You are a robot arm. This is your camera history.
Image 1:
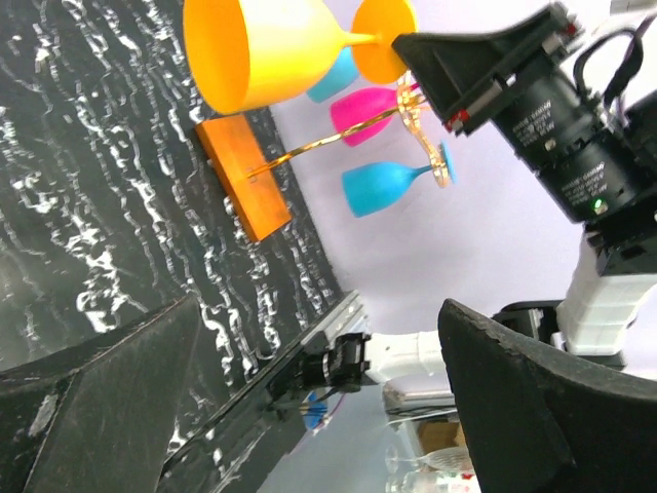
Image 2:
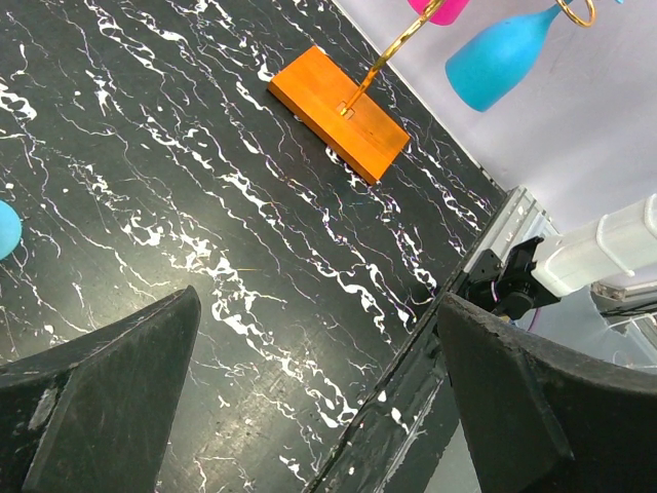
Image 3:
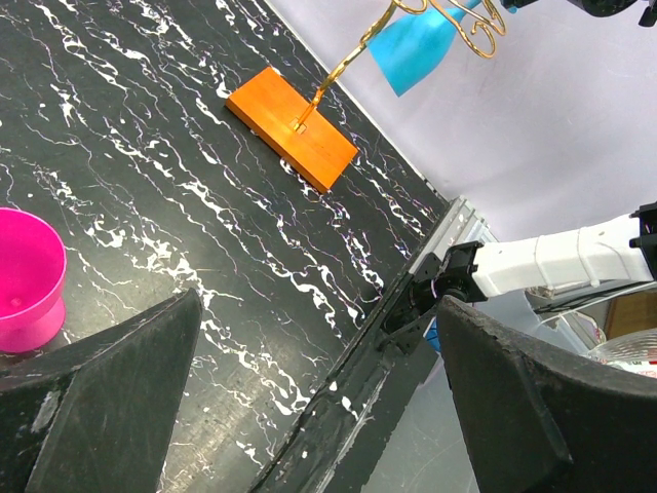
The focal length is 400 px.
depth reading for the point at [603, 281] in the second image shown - 785 millimeters
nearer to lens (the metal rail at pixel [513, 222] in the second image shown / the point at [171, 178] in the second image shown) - the point at [171, 178] in the second image shown
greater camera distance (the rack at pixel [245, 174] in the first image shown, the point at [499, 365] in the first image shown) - the rack at pixel [245, 174] in the first image shown
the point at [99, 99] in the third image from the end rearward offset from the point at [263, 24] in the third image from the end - 281 millimeters
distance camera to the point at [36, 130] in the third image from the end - 432 millimeters
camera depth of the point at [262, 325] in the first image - 658 millimeters
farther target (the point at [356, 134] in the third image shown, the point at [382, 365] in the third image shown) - the point at [356, 134] in the third image shown
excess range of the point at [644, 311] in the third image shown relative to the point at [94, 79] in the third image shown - 1833 millimeters
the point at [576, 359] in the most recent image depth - 85 millimeters
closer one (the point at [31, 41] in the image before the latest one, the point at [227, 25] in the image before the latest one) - the point at [31, 41] in the image before the latest one
